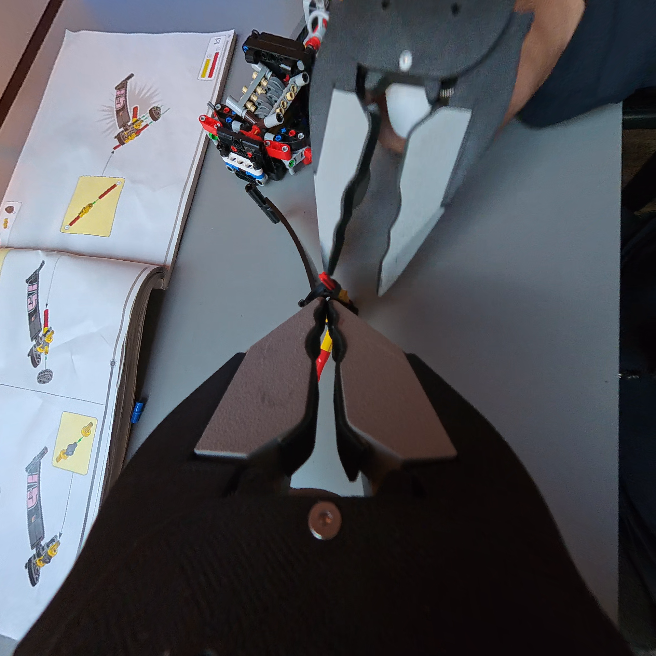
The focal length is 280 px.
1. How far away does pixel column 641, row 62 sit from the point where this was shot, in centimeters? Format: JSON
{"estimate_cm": 18.1}
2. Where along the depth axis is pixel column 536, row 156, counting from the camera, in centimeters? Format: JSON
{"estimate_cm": 21.3}
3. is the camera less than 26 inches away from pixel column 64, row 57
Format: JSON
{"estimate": true}
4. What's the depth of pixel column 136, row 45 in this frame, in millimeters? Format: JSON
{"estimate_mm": 288}
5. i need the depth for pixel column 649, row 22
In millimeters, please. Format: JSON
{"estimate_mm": 167}
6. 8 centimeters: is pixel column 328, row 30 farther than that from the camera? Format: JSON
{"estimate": true}
